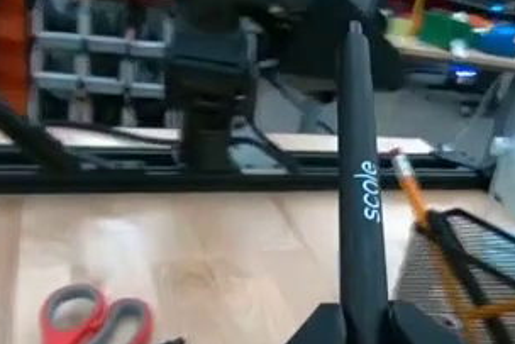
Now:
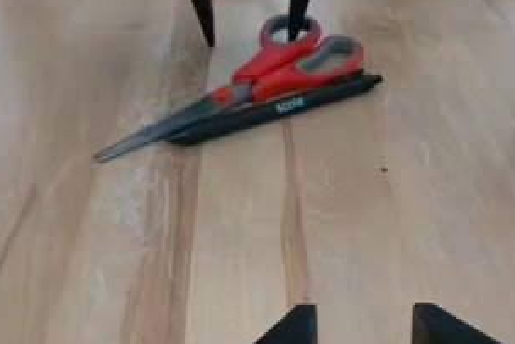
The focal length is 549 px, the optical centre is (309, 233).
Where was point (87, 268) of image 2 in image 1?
out of view
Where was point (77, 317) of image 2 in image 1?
out of view
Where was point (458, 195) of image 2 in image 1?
out of view
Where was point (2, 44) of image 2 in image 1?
out of view
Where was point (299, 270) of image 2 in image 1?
out of view
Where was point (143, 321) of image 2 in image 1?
out of view
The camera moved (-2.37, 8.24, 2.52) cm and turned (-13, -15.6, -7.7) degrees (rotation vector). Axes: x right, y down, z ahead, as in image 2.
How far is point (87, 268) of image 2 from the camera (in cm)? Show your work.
In image 1: out of view, so can't triangulate
Depth: about 21.2 cm
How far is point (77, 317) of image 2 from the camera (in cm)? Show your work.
In image 1: out of view, so can't triangulate
Depth: about 19.5 cm
